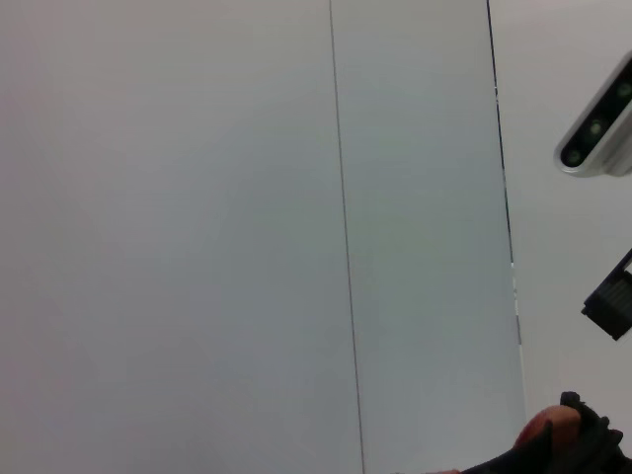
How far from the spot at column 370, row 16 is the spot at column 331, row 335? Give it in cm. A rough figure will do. 38 centimeters
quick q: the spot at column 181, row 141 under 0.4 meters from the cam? No
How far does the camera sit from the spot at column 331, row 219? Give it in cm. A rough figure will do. 64 centimeters
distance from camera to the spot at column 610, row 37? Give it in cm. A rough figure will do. 82 centimeters
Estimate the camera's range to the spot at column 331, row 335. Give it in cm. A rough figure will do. 63 centimeters
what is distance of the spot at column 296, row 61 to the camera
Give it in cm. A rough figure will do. 63 centimeters
